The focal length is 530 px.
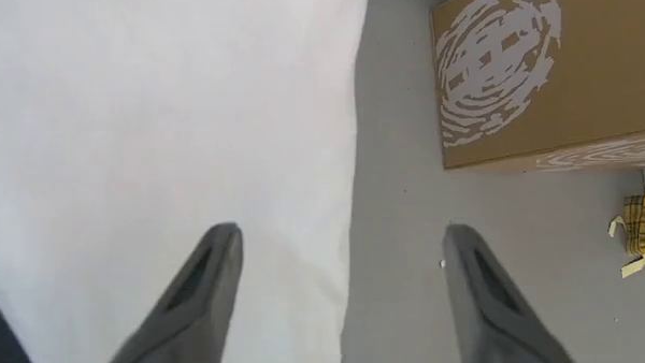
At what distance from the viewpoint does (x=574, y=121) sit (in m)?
0.596

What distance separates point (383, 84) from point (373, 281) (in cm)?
26.1

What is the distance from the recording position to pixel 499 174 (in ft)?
2.664

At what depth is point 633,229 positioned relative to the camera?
38.11 inches

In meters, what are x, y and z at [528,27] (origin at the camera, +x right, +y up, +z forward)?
(0.257, 0.194, 0.648)

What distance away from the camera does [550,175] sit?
876mm

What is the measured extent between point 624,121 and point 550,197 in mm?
337

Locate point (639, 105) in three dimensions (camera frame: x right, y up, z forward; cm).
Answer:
(33.2, 8.0, 53.8)

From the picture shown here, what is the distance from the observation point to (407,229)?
2.288ft

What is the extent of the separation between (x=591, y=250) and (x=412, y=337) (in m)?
0.433

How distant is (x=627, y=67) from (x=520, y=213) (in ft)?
1.078

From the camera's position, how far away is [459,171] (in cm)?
76.5

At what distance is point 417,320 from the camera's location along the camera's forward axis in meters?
0.691

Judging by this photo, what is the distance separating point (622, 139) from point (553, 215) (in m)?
0.332

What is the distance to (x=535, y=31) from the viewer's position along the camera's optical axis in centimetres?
63.8

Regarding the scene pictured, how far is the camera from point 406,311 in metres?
0.682

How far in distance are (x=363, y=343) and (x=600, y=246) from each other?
1.767 feet

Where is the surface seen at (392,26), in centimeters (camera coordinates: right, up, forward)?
(9.7, 21.7, 72.8)
